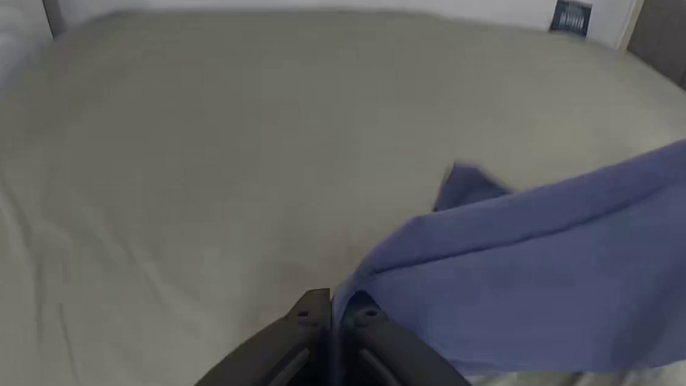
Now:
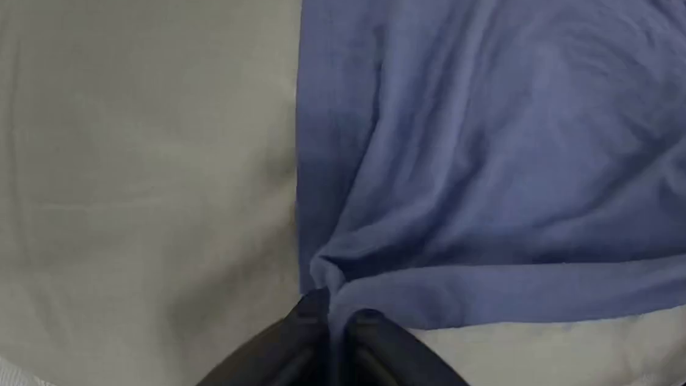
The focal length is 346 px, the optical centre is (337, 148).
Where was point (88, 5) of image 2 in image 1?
[113, 281]
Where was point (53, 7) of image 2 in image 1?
[80, 268]
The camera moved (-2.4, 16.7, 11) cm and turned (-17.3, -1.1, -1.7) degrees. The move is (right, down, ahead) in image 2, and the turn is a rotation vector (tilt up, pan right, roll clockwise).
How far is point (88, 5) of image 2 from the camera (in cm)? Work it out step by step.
Same point in image 1: (113, 281)
Lens distortion: too large to triangulate
Depth ≈ 24.0 cm
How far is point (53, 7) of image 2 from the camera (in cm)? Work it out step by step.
Same point in image 1: (80, 268)
Lens distortion: too large to triangulate
Depth ≈ 24.2 cm
